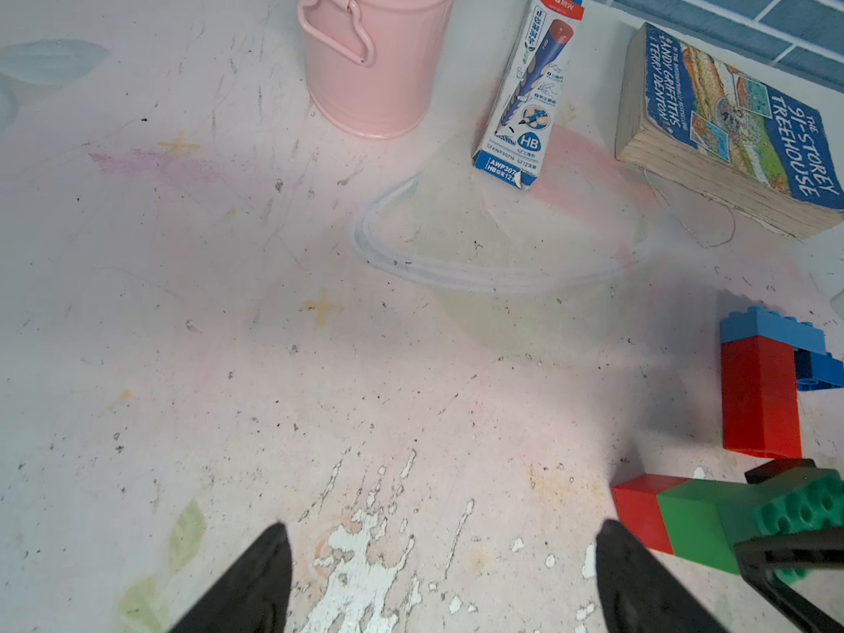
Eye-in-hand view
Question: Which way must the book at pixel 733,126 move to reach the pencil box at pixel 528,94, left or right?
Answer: left

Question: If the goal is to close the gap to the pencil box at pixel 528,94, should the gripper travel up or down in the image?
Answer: up

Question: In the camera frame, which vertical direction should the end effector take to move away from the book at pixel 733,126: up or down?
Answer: down

